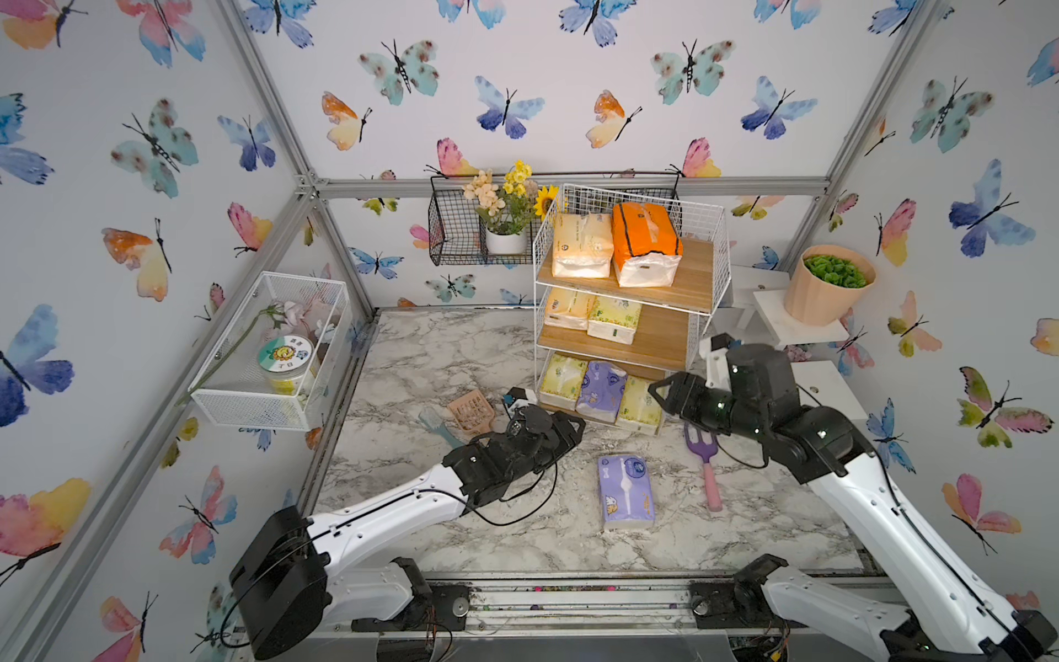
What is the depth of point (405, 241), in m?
1.079
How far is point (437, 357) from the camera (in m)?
1.125
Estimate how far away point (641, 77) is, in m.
0.808
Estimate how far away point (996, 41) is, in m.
0.727
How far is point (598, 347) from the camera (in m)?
0.828
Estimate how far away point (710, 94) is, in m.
0.829
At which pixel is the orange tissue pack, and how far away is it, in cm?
(646, 248), 65.6 cm
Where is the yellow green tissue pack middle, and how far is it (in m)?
(609, 319), 0.800 m
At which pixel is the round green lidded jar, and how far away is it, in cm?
(283, 360), 65.8 cm
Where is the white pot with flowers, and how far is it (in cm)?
(512, 201), 86.7 cm
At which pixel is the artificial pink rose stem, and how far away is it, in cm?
(287, 314), 76.5 cm
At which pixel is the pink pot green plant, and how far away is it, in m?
(827, 283), 0.788 m
